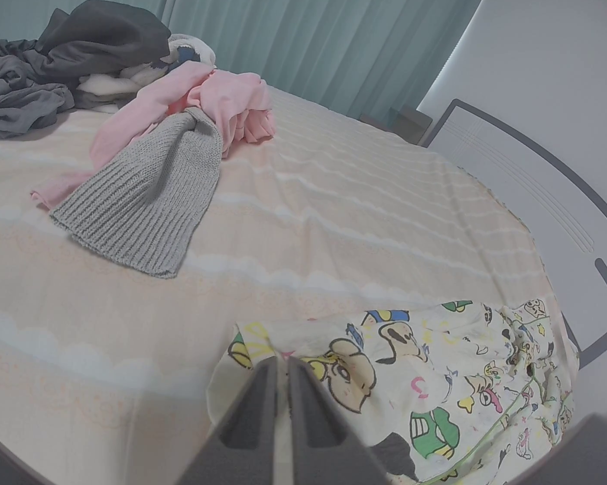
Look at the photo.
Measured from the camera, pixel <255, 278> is 15 cm away.
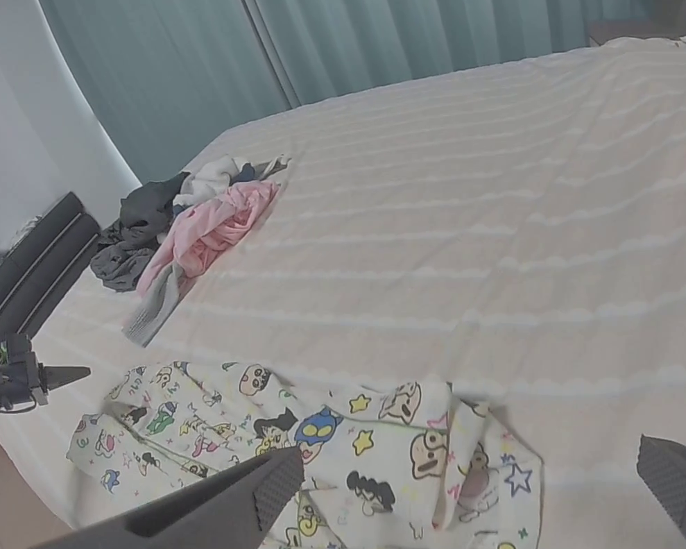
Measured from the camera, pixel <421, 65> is 140 cm away.
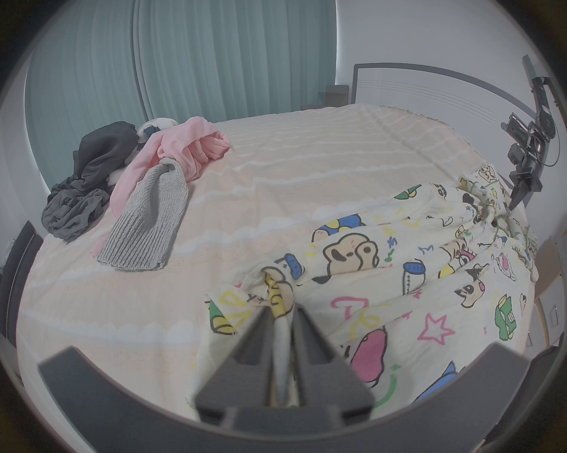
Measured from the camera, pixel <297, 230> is 14 cm away.
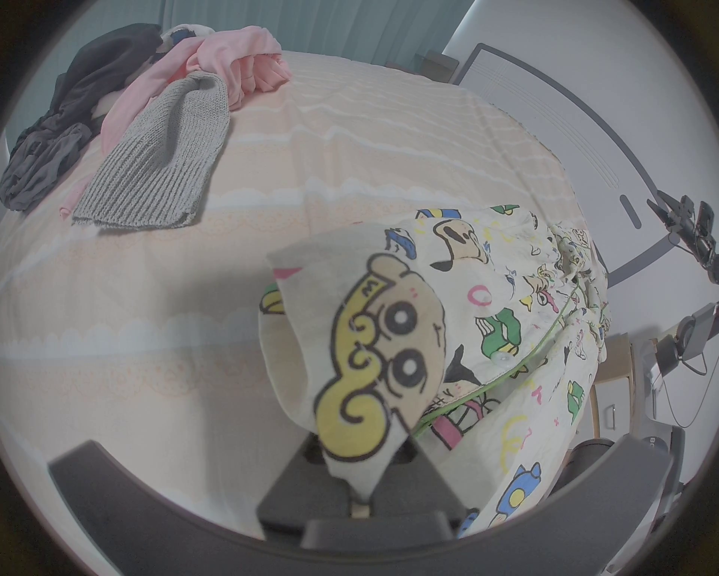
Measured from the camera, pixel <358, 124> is 18 cm away.
